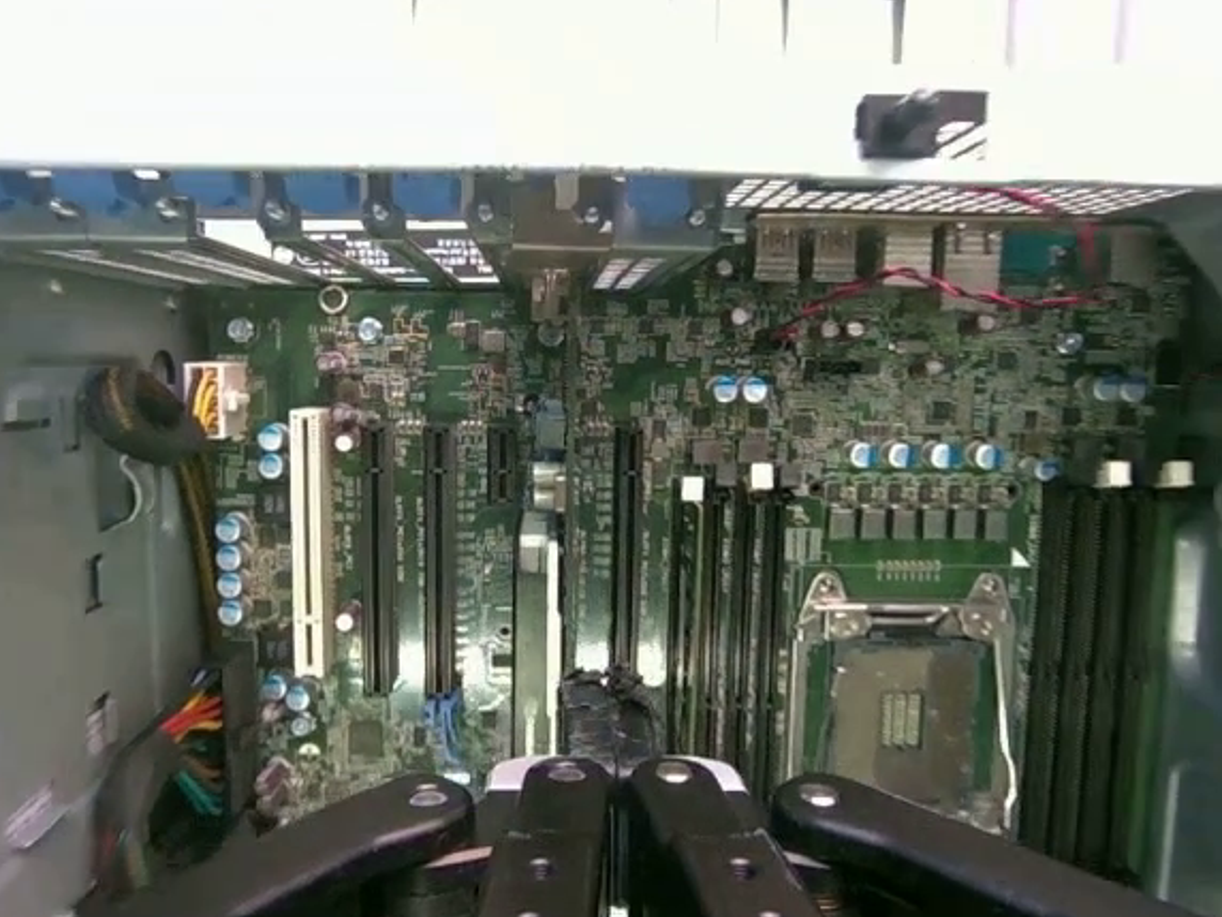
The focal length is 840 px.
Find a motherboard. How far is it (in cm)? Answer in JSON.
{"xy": [750, 490], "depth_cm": 26.3}
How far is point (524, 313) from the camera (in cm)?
27.2
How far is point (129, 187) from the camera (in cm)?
15.4
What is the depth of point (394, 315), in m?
0.271
